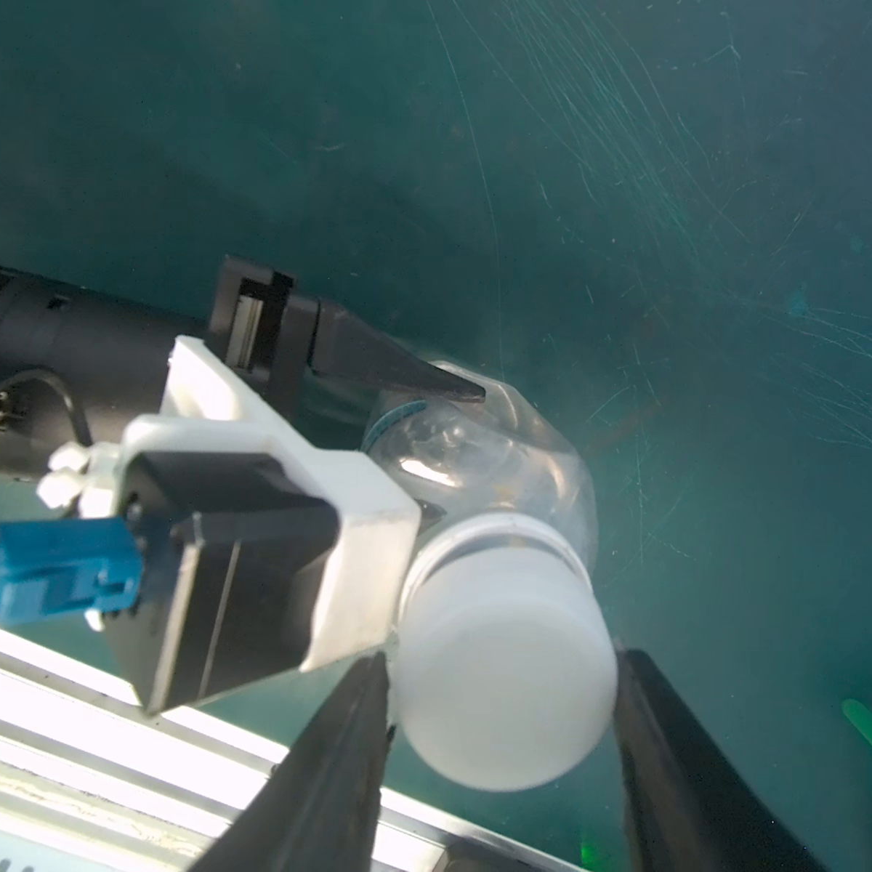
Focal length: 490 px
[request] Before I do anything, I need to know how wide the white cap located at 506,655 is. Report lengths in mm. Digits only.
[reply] 40
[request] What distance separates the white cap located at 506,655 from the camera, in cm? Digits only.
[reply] 8.6
